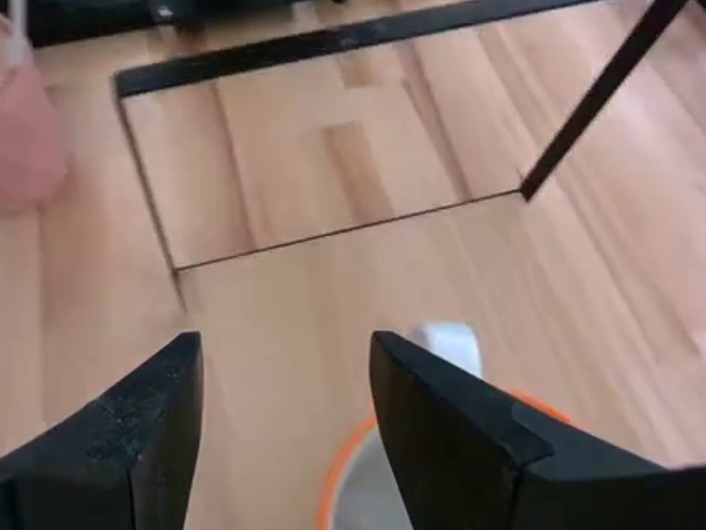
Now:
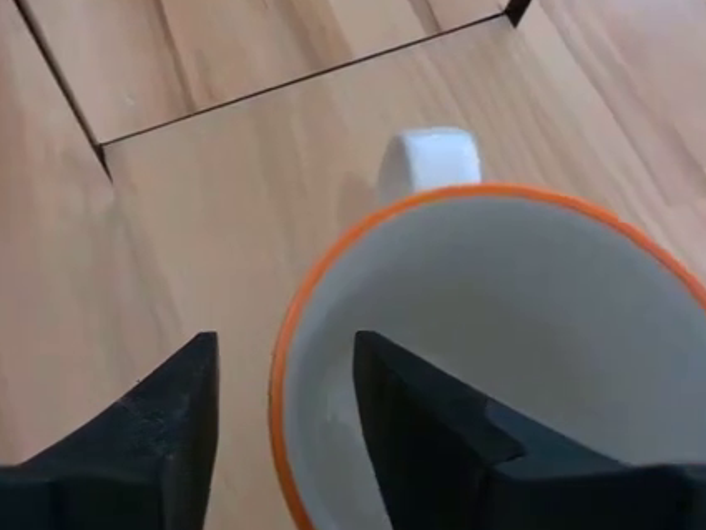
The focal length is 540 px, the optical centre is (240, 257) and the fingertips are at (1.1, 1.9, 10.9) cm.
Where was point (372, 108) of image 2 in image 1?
[404, 259]
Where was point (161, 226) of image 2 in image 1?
[223, 345]
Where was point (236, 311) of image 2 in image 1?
[282, 429]
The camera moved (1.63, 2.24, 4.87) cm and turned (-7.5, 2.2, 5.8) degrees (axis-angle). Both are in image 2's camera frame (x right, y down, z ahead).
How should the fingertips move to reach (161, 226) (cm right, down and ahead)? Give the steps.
In image 1: (223, 345)
Lens distortion: small
With the camera's turn undone = (223, 345) rotated by (7.5, -2.2, -5.8) degrees = (208, 276)
Shift in y = 276 - 226 = 50 px
Pixels from centre = 276 - 257 = 19 px
Depth = (focal length * move down - pixels from centre * move ahead) / shift = (540 * 2.24 - 19 * 4.87) / 50 = (1209.6 - 92.53) / 50 = 1117.07 / 50 = 22.3 cm
Right of the camera = (x - centre x) * depth / focal length = (161 - 240) * 22.3 / 540 = -3.3 cm
Down from the camera = (y - centre y) * depth / focal length = (226 - 257) * 22.3 / 540 = -1.3 cm
From the fingertips = (right, down, depth) - fingertips = (-3.3, -1.3, 22.3) - (1.1, 1.9, 10.9) = (-4.4, -3.2, 11.4) cm
Would closing now pinch that exact spot? no
